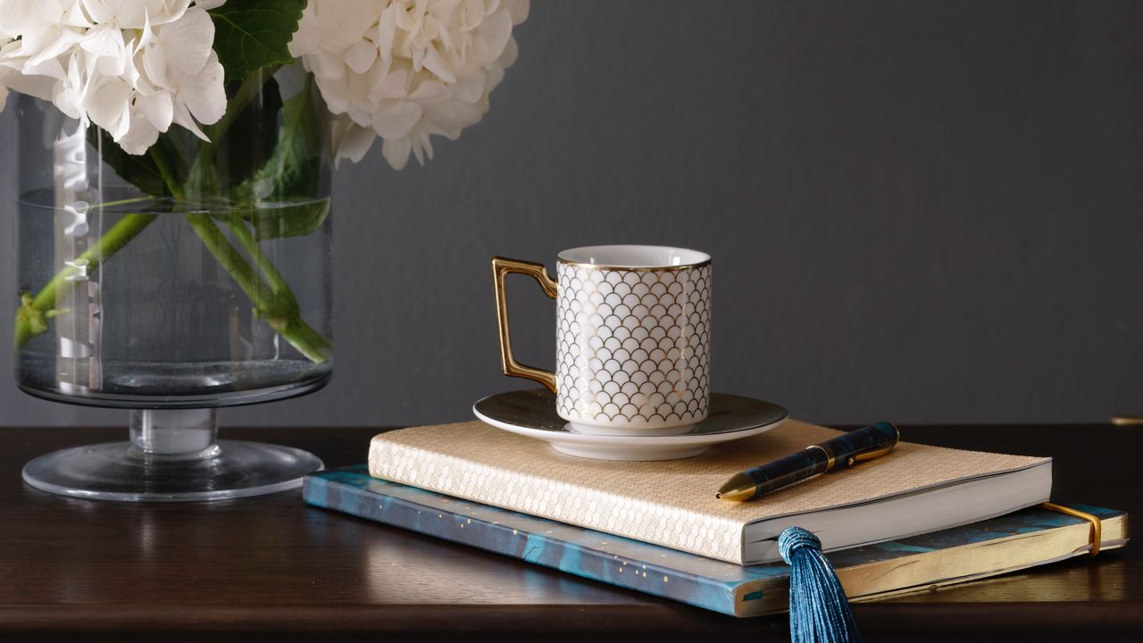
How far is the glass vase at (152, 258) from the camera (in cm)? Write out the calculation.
Edges: (253, 80), (253, 497)
Actual size parallel to the image plane: about 16.9 cm
Size in the image = 497 - 80 = 417 px
Focal length: about 3150 px
Distance from the camera = focal length * actual size / size in the image = 3150 * 16.9 / 417 = 127.7 cm
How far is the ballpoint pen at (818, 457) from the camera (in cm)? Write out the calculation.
Edges: (715, 495), (899, 431)
Actual size parallel to the image plane: about 7.2 cm
Size in the image = sqrt((899 - 715)^2 + (495 - 431)^2) = 195 px
Distance from the camera = focal length * actual size / size in the image = 3150 * 7.2 / 195 = 116.3 cm
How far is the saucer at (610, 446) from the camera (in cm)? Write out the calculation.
Edges: (473, 415), (784, 421)
Actual size parallel to the image plane: about 12.0 cm
Size in the image = sqrt((784 - 473)^2 + (421 - 415)^2) = 311 px
Distance from the camera = focal length * actual size / size in the image = 3150 * 12.0 / 311 = 121.5 cm
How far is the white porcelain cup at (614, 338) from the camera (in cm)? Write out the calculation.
Edges: (498, 335), (710, 335)
Actual size parallel to the image plane: about 8.1 cm
Size in the image = 710 - 498 = 212 px
Distance from the camera = focal length * actual size / size in the image = 3150 * 8.1 / 212 = 120.4 cm
